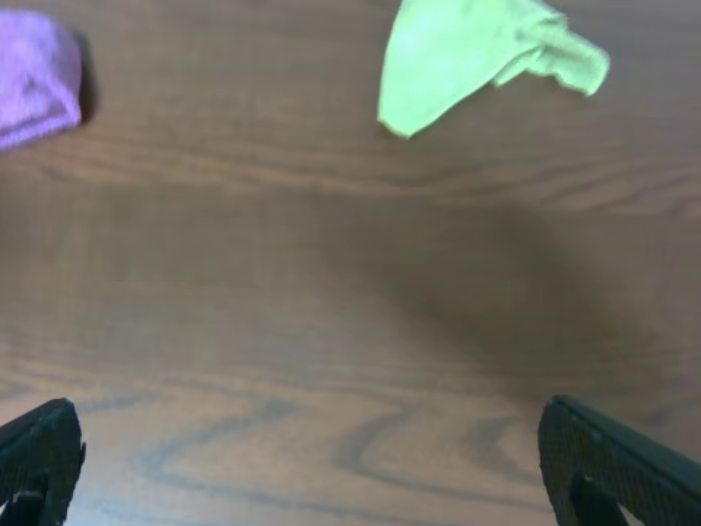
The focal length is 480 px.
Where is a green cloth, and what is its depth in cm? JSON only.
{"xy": [463, 44], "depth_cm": 45.5}
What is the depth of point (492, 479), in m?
0.327
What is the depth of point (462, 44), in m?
0.456
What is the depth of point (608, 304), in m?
0.380
